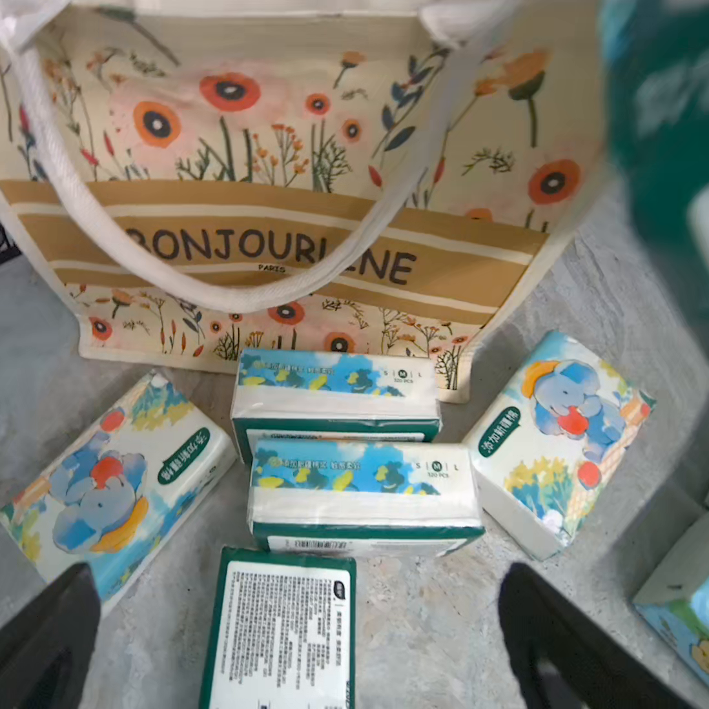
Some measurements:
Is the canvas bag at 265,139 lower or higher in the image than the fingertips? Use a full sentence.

In the image, the canvas bag at 265,139 appears higher than the fingertips.

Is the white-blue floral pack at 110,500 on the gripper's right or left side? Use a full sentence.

In the photo, the white-blue floral pack at 110,500 is found to the left of the gripper.

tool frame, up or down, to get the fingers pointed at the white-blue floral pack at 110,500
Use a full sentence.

In gripper coordinates, the vertical direction toward the white-blue floral pack at 110,500 is down.

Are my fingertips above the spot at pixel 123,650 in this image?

Yes.

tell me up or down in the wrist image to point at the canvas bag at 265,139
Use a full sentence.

Pointing the TCP at the canvas bag at 265,139 means moving it in the image up.

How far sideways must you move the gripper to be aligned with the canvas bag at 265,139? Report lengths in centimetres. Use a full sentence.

Taken left-right from the claw, the canvas bag at 265,139 is located 1.9 centimetres left.

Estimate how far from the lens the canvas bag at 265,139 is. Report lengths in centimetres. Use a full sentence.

The range from the camera to the canvas bag at 265,139 is 24.7 centimetres.

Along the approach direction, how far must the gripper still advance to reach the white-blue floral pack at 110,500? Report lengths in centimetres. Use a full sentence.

The white-blue floral pack at 110,500 lies ahead of the gripper tips, along the gripper axis, by 15.3 centimetres.

